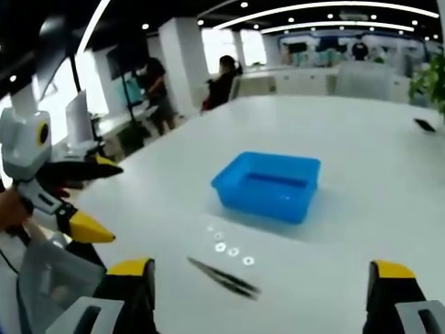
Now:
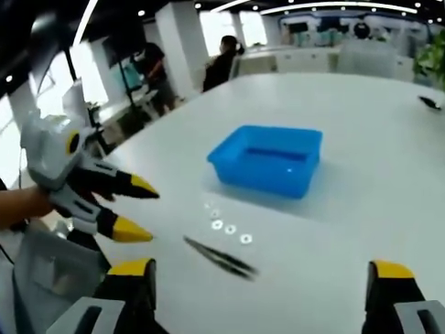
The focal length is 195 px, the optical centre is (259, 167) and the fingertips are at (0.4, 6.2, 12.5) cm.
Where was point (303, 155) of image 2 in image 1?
[302, 181]
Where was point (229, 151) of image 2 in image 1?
[231, 176]
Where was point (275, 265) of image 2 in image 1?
[276, 286]
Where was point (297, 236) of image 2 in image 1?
[296, 258]
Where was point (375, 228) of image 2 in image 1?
[370, 248]
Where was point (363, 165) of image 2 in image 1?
[359, 190]
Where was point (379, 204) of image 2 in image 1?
[373, 226]
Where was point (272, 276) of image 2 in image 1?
[273, 296]
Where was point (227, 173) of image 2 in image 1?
[230, 198]
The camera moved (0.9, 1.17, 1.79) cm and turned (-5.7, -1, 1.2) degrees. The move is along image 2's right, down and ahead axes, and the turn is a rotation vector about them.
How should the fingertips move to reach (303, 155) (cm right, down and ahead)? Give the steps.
Match in image 1: (302, 181)
Lens distortion: small
Without the rotation = (302, 181) rotated by (5.7, 1, -1.2) degrees = (306, 161)
Disparity in y = 161 - 155 = 6 px, too small to triangulate
Depth by eye: about 35.8 cm
Right of the camera: about 8.2 cm
Down from the camera: about -2.3 cm
From the fingertips = (right, down, depth) - fingertips = (8.2, -2.3, 35.8) - (0.4, 6.2, 12.5) = (7.8, -8.5, 23.3) cm
Would closing now pinch that exact spot? no
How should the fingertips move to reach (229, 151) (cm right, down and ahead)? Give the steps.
Match in image 1: (231, 176)
Lens distortion: small
Without the rotation = (231, 176) rotated by (5.7, 1, -1.2) degrees = (234, 157)
Disparity in y = 157 - 151 = 6 px, too small to triangulate
Depth by eye: about 36.6 cm
Right of the camera: about -5.8 cm
Down from the camera: about -3.0 cm
From the fingertips = (right, down, depth) - fingertips = (-5.8, -3.0, 36.6) - (0.4, 6.2, 12.5) = (-6.2, -9.2, 24.1) cm
Would closing now pinch that exact spot? no
